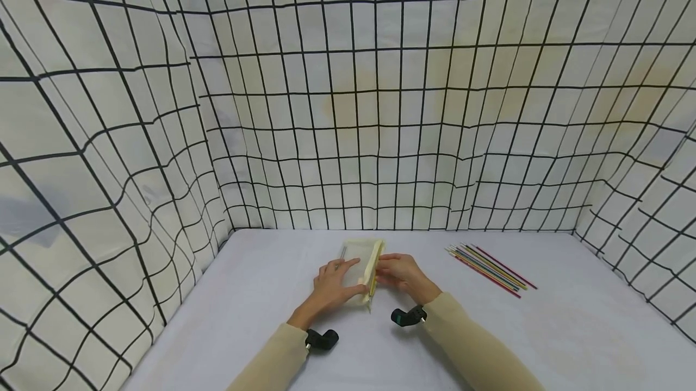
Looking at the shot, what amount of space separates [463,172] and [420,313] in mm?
388

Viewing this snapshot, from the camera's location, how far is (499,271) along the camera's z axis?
639 mm

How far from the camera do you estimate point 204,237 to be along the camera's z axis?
24.81 inches

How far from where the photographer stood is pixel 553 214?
73.1 cm

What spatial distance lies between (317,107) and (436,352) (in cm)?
59.3

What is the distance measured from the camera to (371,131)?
25.05 inches

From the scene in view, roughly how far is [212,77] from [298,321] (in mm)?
595

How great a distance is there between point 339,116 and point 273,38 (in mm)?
209

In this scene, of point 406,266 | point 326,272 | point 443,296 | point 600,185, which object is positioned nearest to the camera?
point 443,296

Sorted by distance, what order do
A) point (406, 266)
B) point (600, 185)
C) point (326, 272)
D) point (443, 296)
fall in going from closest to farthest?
point (443, 296), point (406, 266), point (326, 272), point (600, 185)

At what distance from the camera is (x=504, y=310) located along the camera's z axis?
55.4 centimetres

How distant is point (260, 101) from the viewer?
1.971 ft

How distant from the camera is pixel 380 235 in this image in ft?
2.538

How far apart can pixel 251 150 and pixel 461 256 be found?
2.025 feet

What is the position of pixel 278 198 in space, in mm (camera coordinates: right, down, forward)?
(-226, 12, 737)

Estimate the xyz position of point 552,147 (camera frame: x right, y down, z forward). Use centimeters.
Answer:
(45.5, -12.4, 62.6)

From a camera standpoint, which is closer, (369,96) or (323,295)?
(323,295)

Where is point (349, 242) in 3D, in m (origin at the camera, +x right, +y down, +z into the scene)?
(-0.029, 0.145, 0.734)

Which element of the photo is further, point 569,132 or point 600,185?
point 600,185

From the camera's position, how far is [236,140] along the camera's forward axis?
26.69 inches

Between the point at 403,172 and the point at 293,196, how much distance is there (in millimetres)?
306

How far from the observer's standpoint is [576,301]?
563mm

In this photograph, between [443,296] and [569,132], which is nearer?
[443,296]
